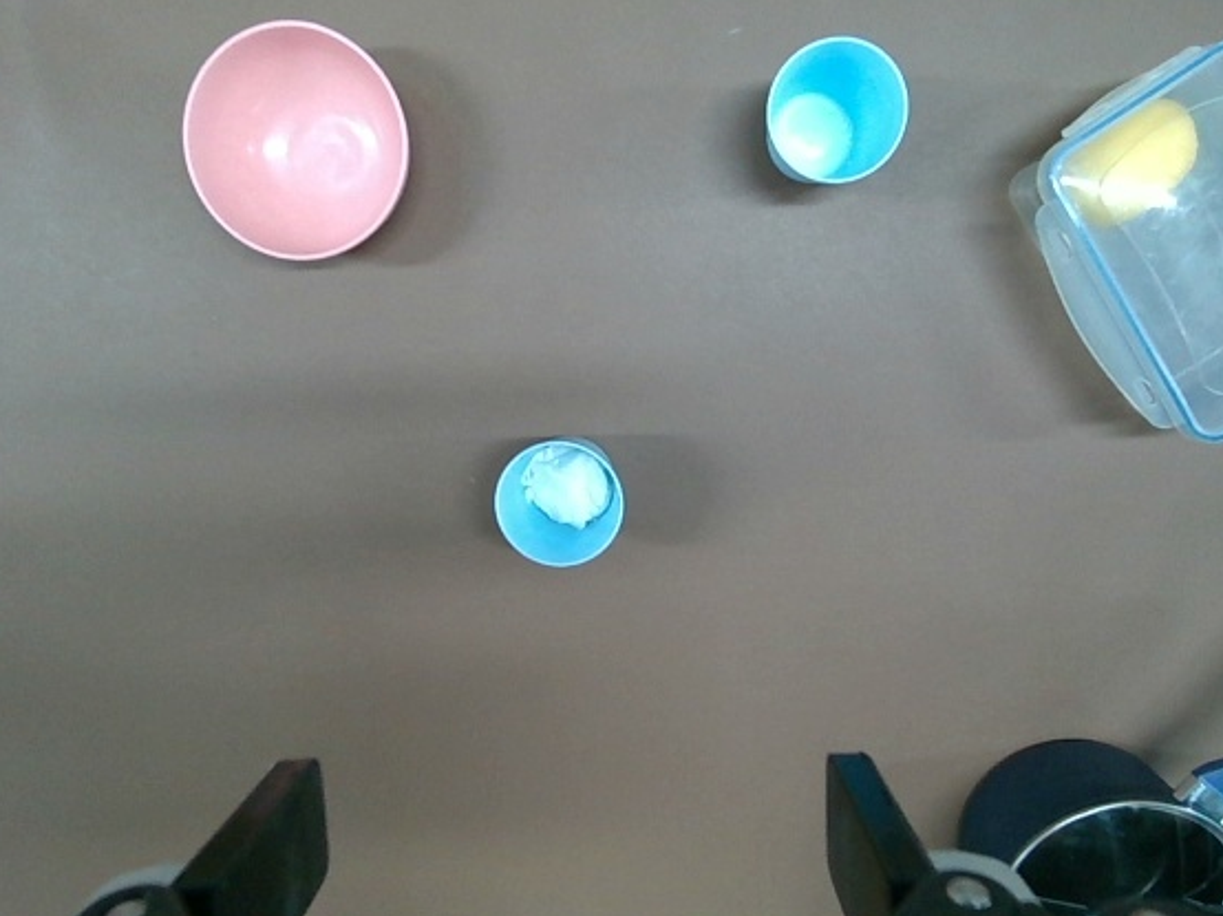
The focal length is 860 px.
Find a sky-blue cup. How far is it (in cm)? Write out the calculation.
Pixel: (837, 100)
Endpoints: (837, 38), (837, 182)
Size in the image = 182 - 38 = 144 px
Actual size ≈ 8.5 cm
Distance = focal length * actual size / size in the image = 860 * 8.5 / 144 = 50.8 cm
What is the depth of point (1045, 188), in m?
0.483
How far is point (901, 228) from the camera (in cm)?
55.2
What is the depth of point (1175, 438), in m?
0.572
